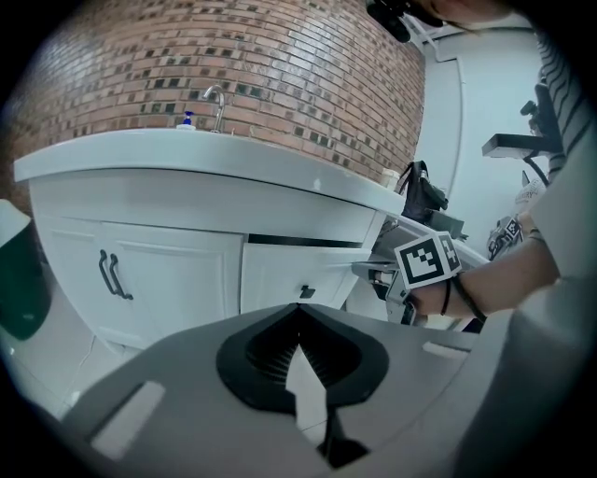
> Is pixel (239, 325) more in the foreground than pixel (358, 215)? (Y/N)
Y.
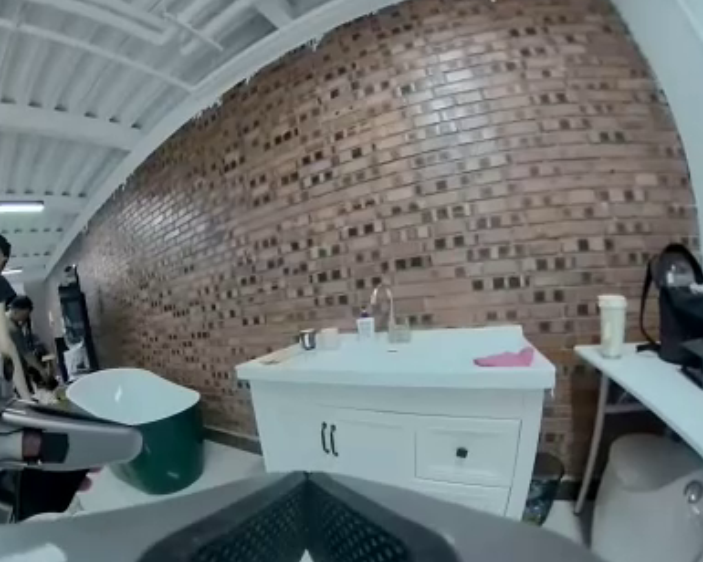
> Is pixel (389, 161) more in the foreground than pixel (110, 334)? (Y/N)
Y.
